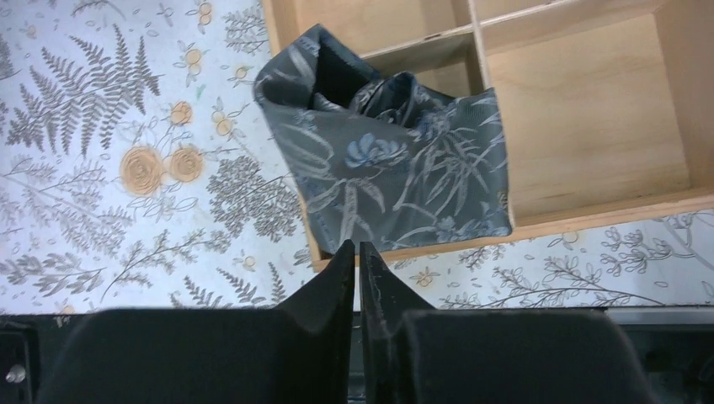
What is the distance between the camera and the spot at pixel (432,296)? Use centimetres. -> Around 24.5 cm.
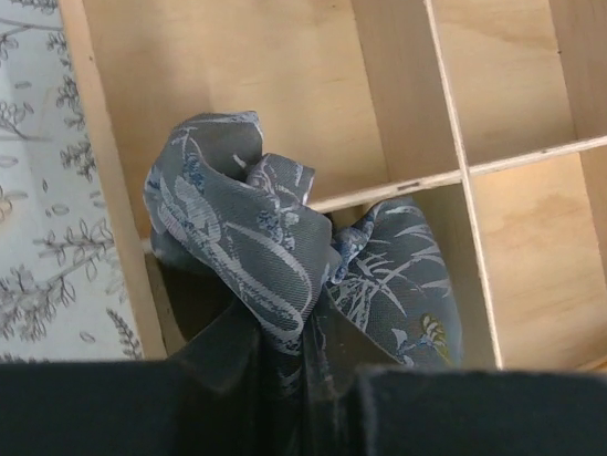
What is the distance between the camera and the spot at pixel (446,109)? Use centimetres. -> Around 16.3 cm.
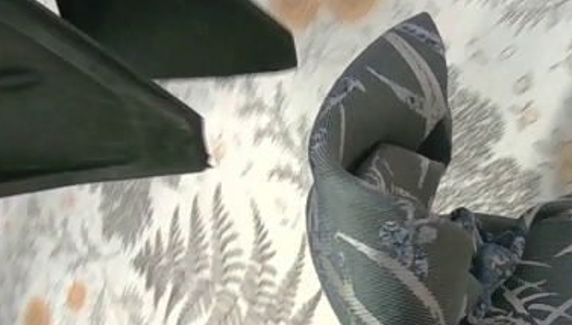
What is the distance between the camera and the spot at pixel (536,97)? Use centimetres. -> Around 25.0 cm.
